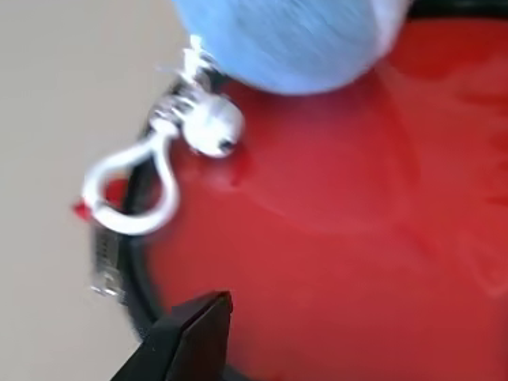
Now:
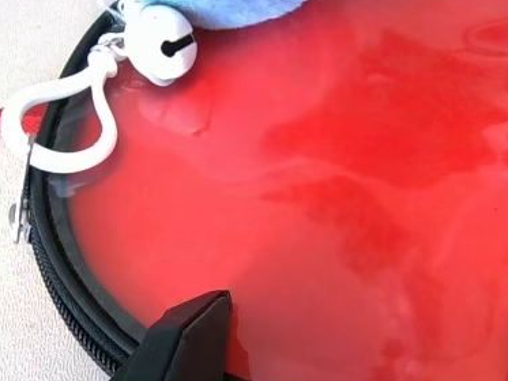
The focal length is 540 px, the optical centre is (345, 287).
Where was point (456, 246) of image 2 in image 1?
[486, 268]
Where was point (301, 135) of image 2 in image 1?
[338, 185]
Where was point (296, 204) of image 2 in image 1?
[341, 247]
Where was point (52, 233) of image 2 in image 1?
[138, 295]
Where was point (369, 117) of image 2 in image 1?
[396, 162]
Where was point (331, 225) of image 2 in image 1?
[373, 261]
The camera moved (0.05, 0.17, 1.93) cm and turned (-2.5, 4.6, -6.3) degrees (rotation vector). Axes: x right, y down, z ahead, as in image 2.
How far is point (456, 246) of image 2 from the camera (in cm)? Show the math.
Match in image 1: (486, 268)
Lens distortion: small
With the camera's turn undone = (486, 268) rotated by (2.5, -4.6, 6.3) degrees = (443, 258)
Parallax in x = 443 - 456 = -13 px
Pixels from centre = 443 - 345 = 98 px
Depth = (focal length * move right - pixels from centre * move ahead) / parallax = (540 * 0.05 - 98 * 1.93) / (-13) = (27 - 189.14) / (-13) = -162.14 / (-13) = 12.5 cm
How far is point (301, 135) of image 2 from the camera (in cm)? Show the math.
Match in image 1: (338, 185)
Lens distortion: small
With the camera's turn undone = (338, 185) rotated by (2.5, -4.6, 6.3) degrees = (307, 157)
Parallax in y = 157 - 135 = 22 px
Pixels from centre = 157 - 287 = -130 px
Depth = (focal length * move down - pixels from centre * move ahead) / parallax = (540 * 0.17 - (-130) * 1.93) / 22 = (91.8 - (-250.9)) / 22 = 342.7 / 22 = 15.6 cm
